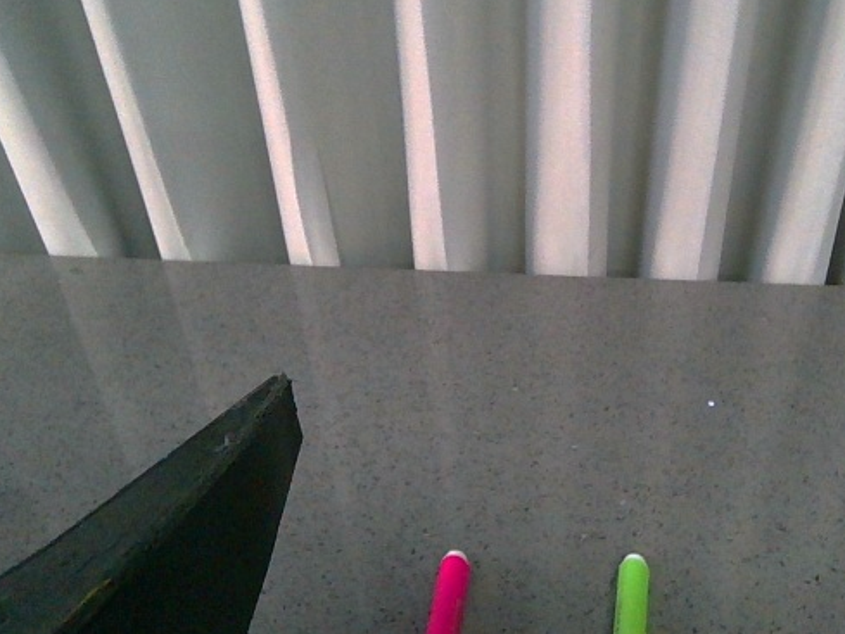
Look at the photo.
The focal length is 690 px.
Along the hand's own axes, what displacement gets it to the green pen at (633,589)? right: 5.4 centimetres; down: 26.4 centimetres; forward: 14.3 centimetres
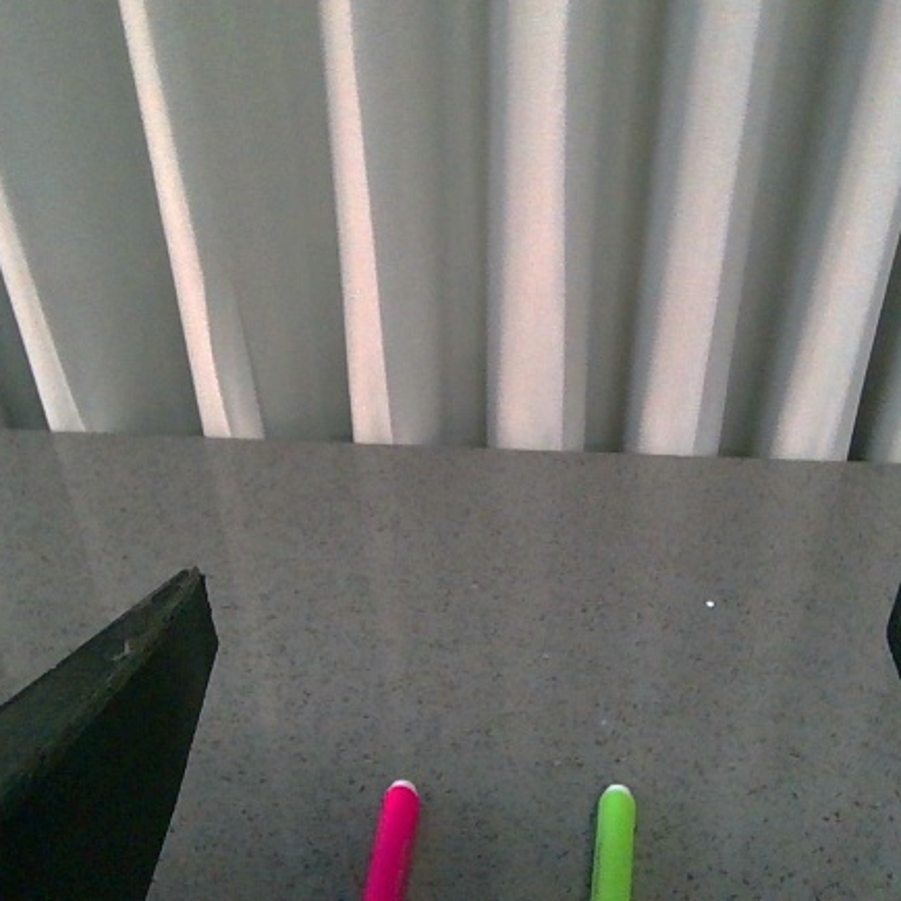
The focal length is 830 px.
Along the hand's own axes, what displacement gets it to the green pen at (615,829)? right: 5.4 centimetres; down: 26.4 centimetres; forward: 14.2 centimetres
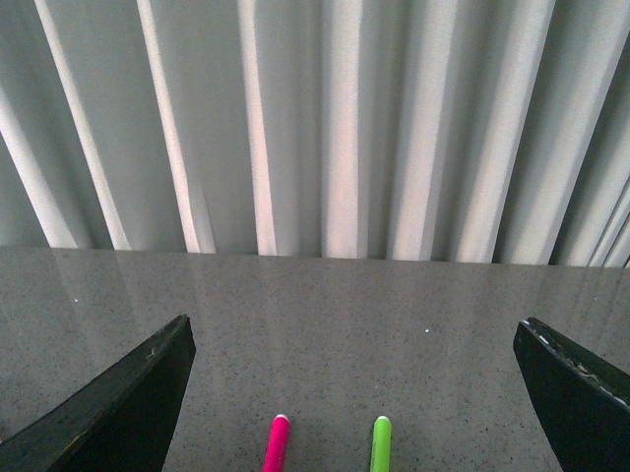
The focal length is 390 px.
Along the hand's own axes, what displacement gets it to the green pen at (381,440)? right: 5.2 centimetres; down: 26.6 centimetres; forward: 14.1 centimetres
